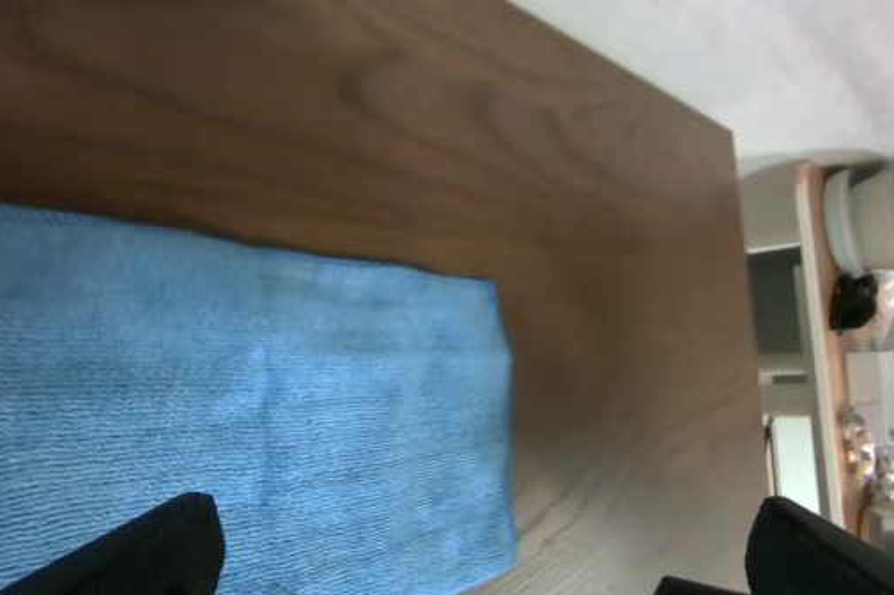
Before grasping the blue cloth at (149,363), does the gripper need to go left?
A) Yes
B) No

A

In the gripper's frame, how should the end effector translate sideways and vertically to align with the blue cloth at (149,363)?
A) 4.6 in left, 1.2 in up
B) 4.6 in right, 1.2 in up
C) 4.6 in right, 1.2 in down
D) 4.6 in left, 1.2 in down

D

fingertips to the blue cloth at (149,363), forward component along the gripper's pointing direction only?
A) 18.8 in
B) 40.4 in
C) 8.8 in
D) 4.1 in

D

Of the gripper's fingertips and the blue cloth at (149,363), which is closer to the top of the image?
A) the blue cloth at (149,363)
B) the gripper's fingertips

A

